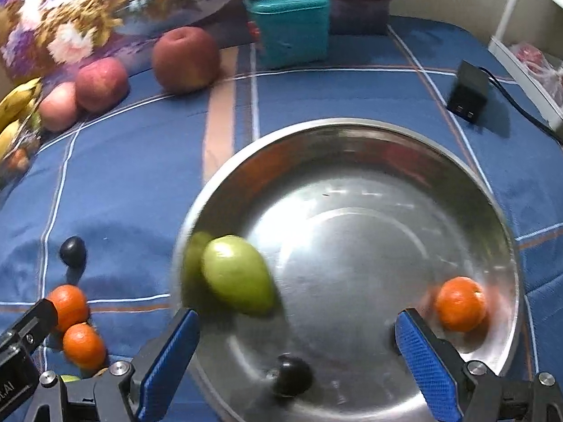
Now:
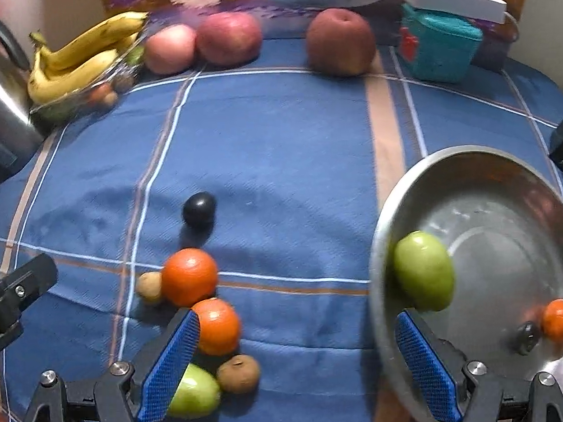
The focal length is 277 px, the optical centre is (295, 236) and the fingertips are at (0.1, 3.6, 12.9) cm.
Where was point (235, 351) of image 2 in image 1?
[103, 365]
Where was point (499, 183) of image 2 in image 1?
[353, 155]
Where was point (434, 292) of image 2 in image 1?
[239, 299]
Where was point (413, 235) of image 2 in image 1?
[216, 241]
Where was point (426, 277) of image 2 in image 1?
[224, 284]
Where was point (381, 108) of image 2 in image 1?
[221, 113]
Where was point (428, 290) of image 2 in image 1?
[231, 297]
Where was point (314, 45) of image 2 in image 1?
[158, 72]
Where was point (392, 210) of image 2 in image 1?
[191, 220]
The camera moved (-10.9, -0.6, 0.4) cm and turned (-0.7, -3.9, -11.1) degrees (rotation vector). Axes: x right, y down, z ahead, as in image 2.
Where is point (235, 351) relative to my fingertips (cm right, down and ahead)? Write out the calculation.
Match in image 1: (103, 365)
Lens distortion: too large to triangulate
Depth by eye ≈ 16.6 cm
Right of the camera ≈ -3.9 cm
Down from the camera ≈ 7.4 cm
Offset = (right, down, depth) − fingertips = (-3.9, 7.4, 16.6) − (0.1, 3.6, 12.9) = (-4.0, 3.8, 3.7) cm
Is that point where the fingertips would close? no
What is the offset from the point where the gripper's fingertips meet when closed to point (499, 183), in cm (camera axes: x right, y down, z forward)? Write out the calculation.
Match in image 1: (353, 155)
Lens distortion: too large to triangulate
Depth by eye ≈ 19.0 cm
Right of the camera ≈ 17.7 cm
Down from the camera ≈ -4.7 cm
Offset = (right, down, depth) − fingertips = (17.7, -4.7, 19.0) − (0.1, 3.6, 12.9) = (17.6, -8.3, 6.1) cm
Is that point where the fingertips would close? no
